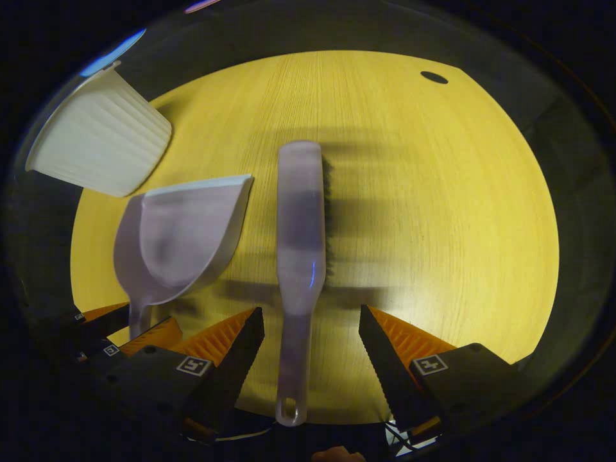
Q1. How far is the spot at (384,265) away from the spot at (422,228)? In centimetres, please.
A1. 4.7 cm

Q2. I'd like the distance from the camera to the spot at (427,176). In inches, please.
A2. 6.0 in

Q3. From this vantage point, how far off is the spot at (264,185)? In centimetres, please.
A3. 17.6 cm

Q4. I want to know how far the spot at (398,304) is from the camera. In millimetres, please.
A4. 143 mm

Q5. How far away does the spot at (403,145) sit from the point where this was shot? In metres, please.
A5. 0.160 m

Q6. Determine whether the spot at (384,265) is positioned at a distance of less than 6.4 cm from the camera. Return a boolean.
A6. false

